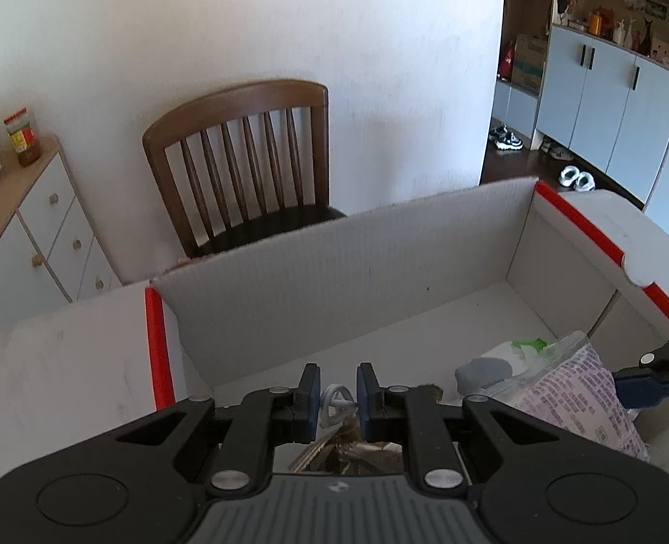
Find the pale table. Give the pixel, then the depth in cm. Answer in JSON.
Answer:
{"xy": [50, 375], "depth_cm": 24.7}

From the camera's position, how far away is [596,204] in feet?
1.355

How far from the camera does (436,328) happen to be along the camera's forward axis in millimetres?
276

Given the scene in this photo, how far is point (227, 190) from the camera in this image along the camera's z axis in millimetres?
883

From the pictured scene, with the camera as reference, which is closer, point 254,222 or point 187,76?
point 187,76

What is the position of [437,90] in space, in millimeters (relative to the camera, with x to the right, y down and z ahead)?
(301, -540, 952)

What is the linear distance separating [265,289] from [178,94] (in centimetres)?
75.9

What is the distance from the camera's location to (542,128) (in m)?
2.069

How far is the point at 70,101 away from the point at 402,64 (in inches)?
33.84

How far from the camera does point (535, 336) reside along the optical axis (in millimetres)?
264

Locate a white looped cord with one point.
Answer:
[334, 402]

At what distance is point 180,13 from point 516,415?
35.35 inches

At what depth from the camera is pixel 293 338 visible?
24.2 cm

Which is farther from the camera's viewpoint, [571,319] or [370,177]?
[370,177]

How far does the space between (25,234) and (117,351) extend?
0.458m

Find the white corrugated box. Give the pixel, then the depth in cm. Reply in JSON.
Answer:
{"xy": [341, 273], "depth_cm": 22.2}

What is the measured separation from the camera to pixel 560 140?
1958 mm

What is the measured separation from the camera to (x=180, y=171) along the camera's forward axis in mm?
777

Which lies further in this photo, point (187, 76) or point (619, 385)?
point (187, 76)

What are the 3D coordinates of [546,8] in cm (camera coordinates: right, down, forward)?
(143.9, -181.9, 167.3)
